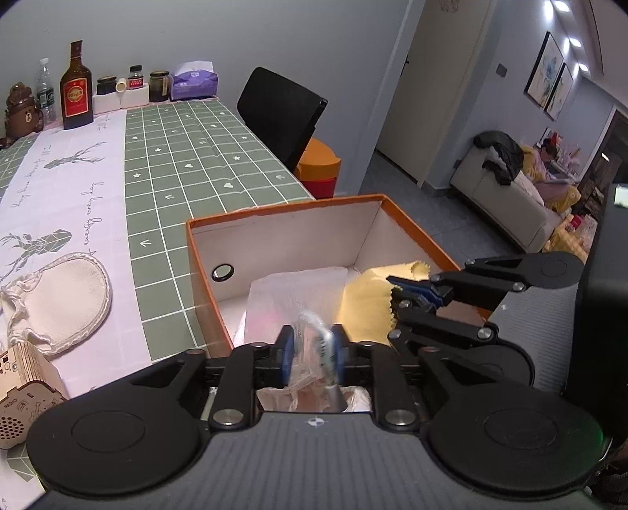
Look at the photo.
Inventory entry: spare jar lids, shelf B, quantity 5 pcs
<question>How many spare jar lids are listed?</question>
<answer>5 pcs</answer>
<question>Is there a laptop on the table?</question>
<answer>No, there is no laptop on the table.</answer>
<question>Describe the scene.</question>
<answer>A black robotic gripper reaches into an open box with orange edges and a pale interior, which holds clear plastic and a yellow item. The box sits at the edge of a table with a green and white grid cover and a white printed runner, where a bottle, jars and a tissue pack stand at the back. Behind it are a black chair, a doorway and a light sofa with things piled on it.</answer>
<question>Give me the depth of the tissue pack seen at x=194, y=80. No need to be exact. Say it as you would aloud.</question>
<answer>seventy-two centimetres</answer>
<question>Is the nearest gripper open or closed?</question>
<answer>It is partly open, with a gap between its fingers.</answer>
